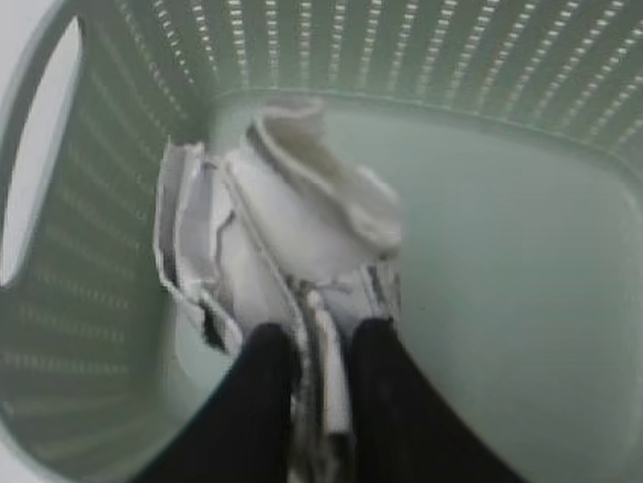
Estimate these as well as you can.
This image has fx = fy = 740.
**Estimate the left/right move needed to align the gripper with the pale green woven basket located at (x=571, y=61). Use centimeters.**
From here, 7.6 cm to the right.

**Please report the up or down distance, in the wrist camera image, between the gripper's pointing line and the pale green woven basket located at (x=571, y=61). Use centimeters.**
2.7 cm up relative to the gripper axis.

**The pale green woven basket located at (x=571, y=61): how far in front of the fingers, along the direction the hand points, in centimeters?**
Approximately 12.0 cm.

